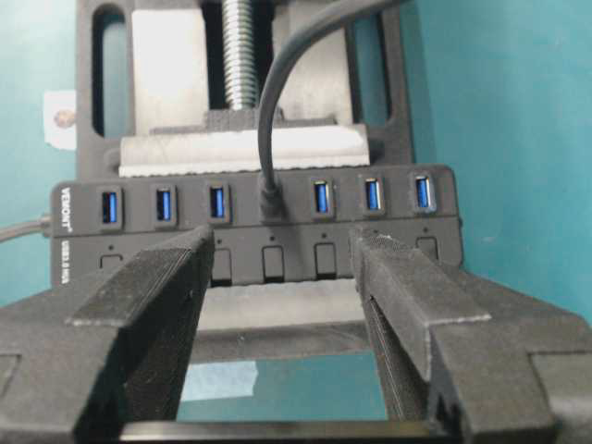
1. Can you tell how far the USB plug at (x=271, y=205) is from the camera? A rough figure will do. Use a full sentence.
Judging by eye, the USB plug at (x=271, y=205) is 0.23 meters from the camera.
2. Can you tell me which is farther away, the spot at (x=322, y=63) or the fixed hub at (x=260, y=223)? Use a full sentence.
Between the spot at (x=322, y=63) and the fixed hub at (x=260, y=223), the greater distance from the camera belongs to the spot at (x=322, y=63).
3. Of the spot at (x=252, y=269) and the spot at (x=540, y=156), which sits deeper in the scene? Use a full sentence.
Comparing the spot at (x=540, y=156) and the spot at (x=252, y=269), the more distant object is the spot at (x=540, y=156).
4. Tell me which of the spot at (x=195, y=349) and the spot at (x=30, y=204) is more distant from the lens. Use a full sentence.
Of the two, the spot at (x=195, y=349) and the spot at (x=30, y=204), the farther is the spot at (x=30, y=204).
5. Is the spot at (x=541, y=131) less than 0.2 meters away from where the picture was taken?
No
6. Checking: how far is the spot at (x=184, y=49) from my camera right now? A rough figure will do. Use a full sentence.
Along the camera's viewing axis, the spot at (x=184, y=49) is 0.28 meters out.
